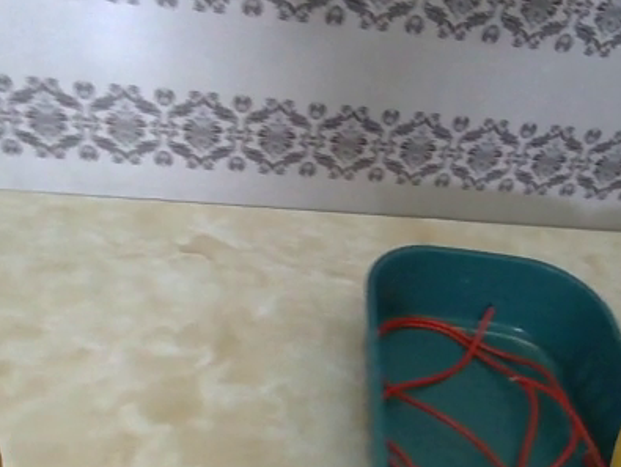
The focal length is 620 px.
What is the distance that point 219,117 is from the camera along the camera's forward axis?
1.593 ft

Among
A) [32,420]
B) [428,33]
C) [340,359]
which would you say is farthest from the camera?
[428,33]

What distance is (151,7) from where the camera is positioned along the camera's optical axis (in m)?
0.426

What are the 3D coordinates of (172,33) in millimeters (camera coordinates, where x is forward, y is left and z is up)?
(439, 99, 144)

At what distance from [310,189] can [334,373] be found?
0.587ft

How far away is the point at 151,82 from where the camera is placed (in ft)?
1.515

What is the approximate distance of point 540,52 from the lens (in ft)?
1.557

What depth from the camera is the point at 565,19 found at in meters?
0.459

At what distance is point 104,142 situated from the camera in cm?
48.9

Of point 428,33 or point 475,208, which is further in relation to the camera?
point 475,208

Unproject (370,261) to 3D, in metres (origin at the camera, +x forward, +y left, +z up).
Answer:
(0.510, -0.049, -0.023)

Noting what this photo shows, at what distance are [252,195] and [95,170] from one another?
13.2cm

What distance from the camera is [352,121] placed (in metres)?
0.499

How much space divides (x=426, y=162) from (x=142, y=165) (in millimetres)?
239

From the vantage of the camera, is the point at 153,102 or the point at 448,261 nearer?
the point at 448,261

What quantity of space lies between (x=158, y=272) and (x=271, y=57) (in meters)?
0.182

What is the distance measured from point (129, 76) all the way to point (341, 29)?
16.1 cm

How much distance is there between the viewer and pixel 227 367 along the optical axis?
0.408 metres

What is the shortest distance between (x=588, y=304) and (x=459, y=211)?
6.76 inches

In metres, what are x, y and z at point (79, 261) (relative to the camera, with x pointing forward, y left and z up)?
(0.459, 0.172, -0.021)

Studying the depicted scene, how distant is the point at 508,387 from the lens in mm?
425

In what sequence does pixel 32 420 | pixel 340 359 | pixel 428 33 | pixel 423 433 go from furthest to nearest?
pixel 428 33 → pixel 340 359 → pixel 423 433 → pixel 32 420

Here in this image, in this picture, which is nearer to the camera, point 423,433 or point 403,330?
point 423,433
